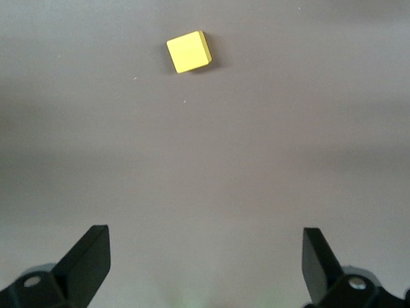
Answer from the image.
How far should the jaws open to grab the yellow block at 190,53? ~5.6 centimetres.
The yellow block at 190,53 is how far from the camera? ~48.2 centimetres.
